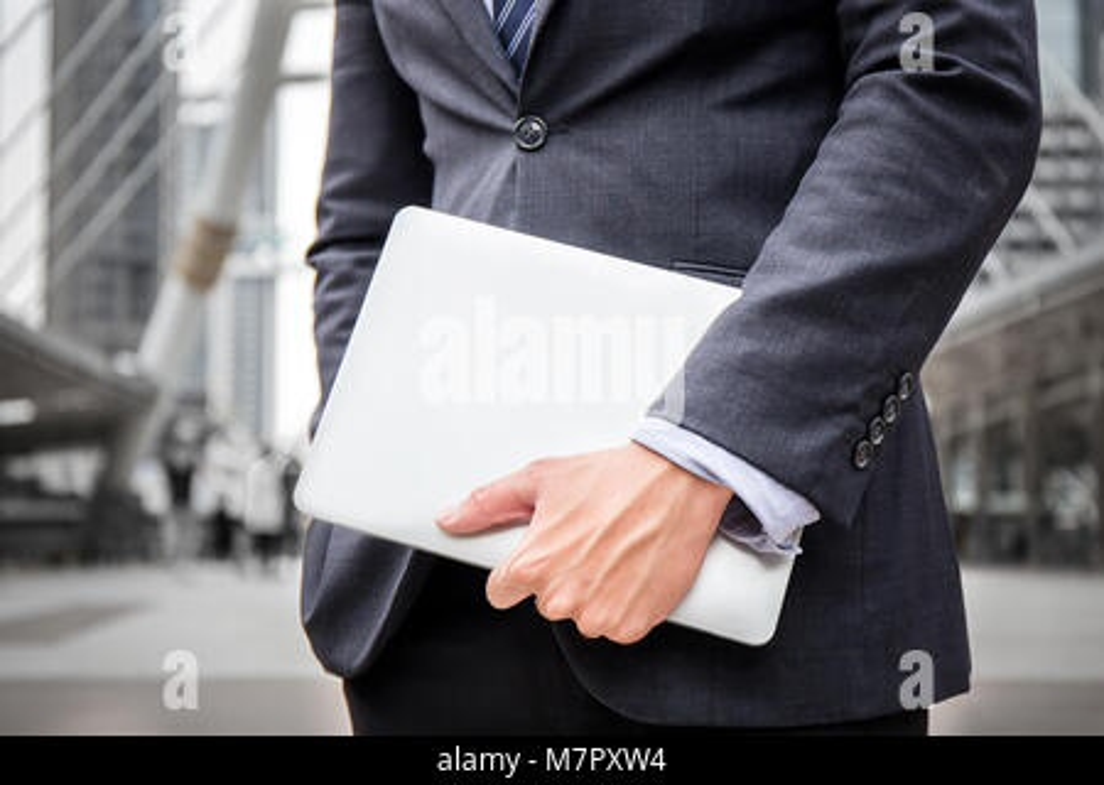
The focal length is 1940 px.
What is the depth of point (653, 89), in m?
1.364
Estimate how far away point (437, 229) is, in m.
1.303
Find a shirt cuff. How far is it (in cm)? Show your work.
Location: (744, 479)
Edges: (644, 420), (801, 550)
Span in pixels = √((801 − 644)² + (550 − 420)²) = 204 px
Actual span ≈ 12.5 cm
Distance from the camera = focal length × actual span / span in pixels = 1940 × 12.5 / 204 = 118.9 cm
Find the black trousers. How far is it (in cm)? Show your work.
Location: (504, 678)
Edges: (347, 683), (926, 732)
Span in pixels = √((926 − 347)² + (732 − 683)²) = 581 px
Actual span ≈ 42.4 cm
Distance from the camera = focal length × actual span / span in pixels = 1940 × 42.4 / 581 = 141.6 cm
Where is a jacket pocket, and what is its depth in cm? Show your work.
Location: (710, 271)
Edges: (670, 263), (742, 278)
Span in pixels = √((742 − 670)² + (278 − 263)²) = 74 px
Actual span ≈ 5.1 cm
Distance from the camera = focal length × actual span / span in pixels = 1940 × 5.1 / 74 = 133.7 cm
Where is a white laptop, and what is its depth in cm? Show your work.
Location: (511, 391)
Edges: (354, 332), (791, 562)
Span in pixels = √((791 − 354)² + (562 − 332)²) = 494 px
Actual span ≈ 32.4 cm
Distance from the camera = focal length × actual span / span in pixels = 1940 × 32.4 / 494 = 127.2 cm
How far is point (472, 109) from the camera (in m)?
1.432
